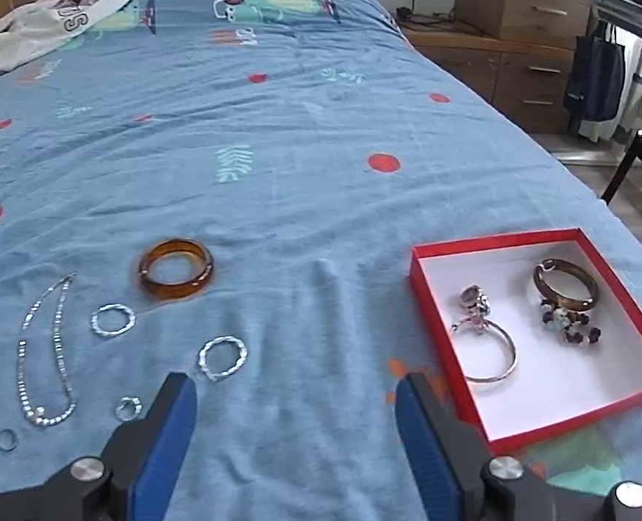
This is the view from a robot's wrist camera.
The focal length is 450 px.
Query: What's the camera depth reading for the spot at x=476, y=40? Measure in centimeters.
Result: 153.5 cm.
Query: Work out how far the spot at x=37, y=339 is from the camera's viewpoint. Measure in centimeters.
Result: 36.1 cm.
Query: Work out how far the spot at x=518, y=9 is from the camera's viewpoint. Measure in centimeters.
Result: 145.6 cm.
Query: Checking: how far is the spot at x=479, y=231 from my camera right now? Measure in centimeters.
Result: 49.0 cm.
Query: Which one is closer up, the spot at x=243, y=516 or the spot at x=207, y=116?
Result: The spot at x=243, y=516.
